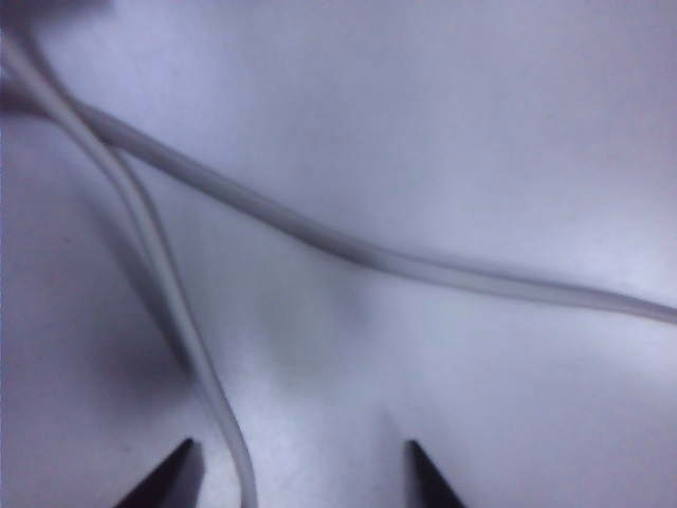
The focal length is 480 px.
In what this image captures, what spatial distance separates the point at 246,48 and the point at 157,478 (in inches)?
3.72

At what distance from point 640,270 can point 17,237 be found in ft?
0.576

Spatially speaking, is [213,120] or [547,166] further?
[547,166]

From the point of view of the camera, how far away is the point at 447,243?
5.39 inches

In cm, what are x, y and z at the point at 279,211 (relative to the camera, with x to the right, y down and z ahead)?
(-1.7, -1.1, 12.3)

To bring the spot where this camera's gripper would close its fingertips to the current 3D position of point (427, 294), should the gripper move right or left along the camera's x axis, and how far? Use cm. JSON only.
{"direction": "right", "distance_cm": 3.2}

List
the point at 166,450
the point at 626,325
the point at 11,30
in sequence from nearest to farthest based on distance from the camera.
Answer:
the point at 11,30 → the point at 166,450 → the point at 626,325

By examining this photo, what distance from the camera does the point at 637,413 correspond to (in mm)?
164

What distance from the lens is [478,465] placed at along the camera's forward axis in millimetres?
150

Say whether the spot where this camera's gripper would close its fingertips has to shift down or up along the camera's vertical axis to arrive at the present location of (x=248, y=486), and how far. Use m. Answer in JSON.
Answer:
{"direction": "down", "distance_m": 0.025}

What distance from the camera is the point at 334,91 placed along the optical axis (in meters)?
0.123

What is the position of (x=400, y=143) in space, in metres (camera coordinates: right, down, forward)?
(0.014, -0.030, 0.129)

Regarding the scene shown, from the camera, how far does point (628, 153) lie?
0.487 ft

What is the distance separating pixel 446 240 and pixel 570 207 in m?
0.041

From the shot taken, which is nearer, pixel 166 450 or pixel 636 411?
pixel 166 450

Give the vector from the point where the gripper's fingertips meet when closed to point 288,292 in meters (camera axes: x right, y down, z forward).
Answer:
(-0.006, -0.028, 0.032)

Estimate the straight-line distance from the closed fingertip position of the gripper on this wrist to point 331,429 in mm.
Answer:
43

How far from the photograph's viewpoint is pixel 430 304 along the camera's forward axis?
138 mm

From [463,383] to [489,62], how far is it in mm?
92

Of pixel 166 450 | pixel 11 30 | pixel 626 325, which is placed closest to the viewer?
pixel 11 30

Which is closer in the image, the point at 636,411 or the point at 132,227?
the point at 132,227

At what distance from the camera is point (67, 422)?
0.383ft

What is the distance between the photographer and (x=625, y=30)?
0.142m

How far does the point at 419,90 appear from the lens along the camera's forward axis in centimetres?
12.9

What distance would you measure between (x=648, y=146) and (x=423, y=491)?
129mm

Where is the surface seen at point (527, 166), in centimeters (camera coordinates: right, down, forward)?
(5.2, -2.6, 14.0)

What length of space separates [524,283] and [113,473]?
123mm
